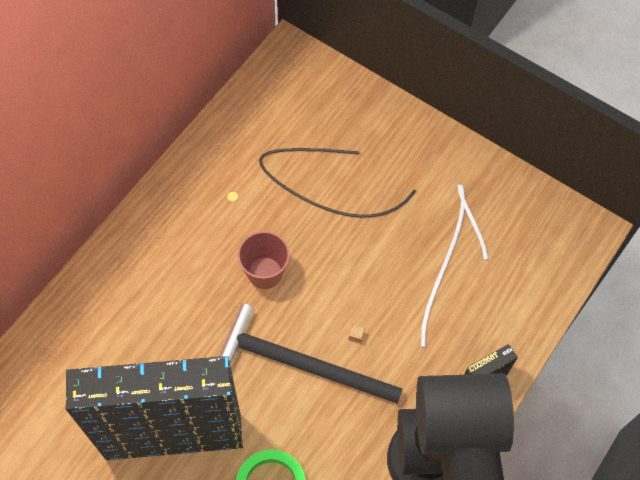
Q1. What distance separates the point at (356, 377) from the camera?
A1. 1.58 m.

Q2. the depth at the cup at (263, 258)?
A2. 1.68 m.

Q3. Can you tell how far the hammer at (299, 359) is from the camera?
A3. 1.59 m.

Q4. Which would the camera see as farther away: the point at (404, 466) or the point at (257, 243)?
A4. The point at (257, 243).

Q5. Depth of the point at (191, 435) from the viewer?
A5. 1.46 m.

Q6. In the actual world, the cup at (263, 258) is how far from the hammer at (299, 359)?
A6. 0.19 m.

Q7. What's the distance from my viewpoint to the point at (538, 441)?
A7. 2.47 m.

Q8. Camera distance of the point at (503, 392)?
A8. 1.16 m.

